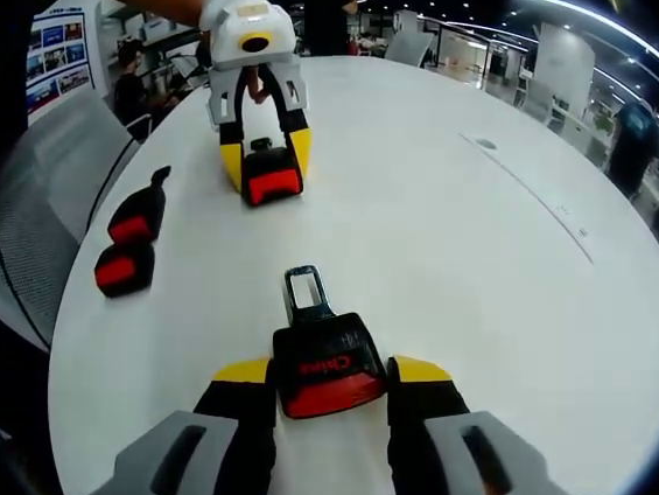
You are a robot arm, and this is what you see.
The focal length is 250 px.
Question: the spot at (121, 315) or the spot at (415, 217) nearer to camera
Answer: The spot at (121, 315)

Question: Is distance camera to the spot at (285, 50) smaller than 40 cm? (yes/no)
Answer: Yes

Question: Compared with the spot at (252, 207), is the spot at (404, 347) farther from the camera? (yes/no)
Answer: No

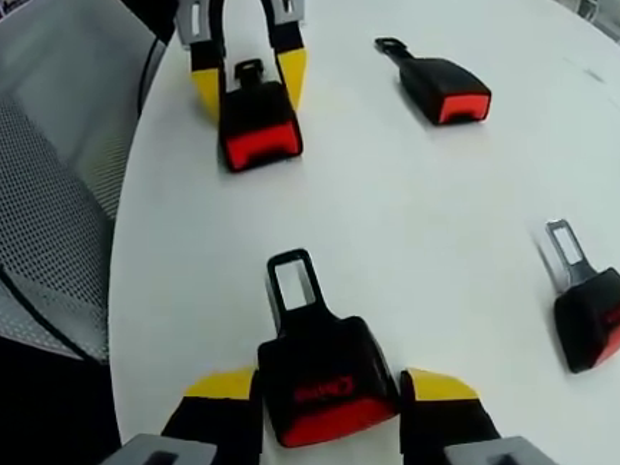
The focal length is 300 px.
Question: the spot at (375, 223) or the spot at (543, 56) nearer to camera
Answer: The spot at (375, 223)

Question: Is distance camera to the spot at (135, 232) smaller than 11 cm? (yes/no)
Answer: No

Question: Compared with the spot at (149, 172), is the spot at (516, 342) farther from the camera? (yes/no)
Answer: No

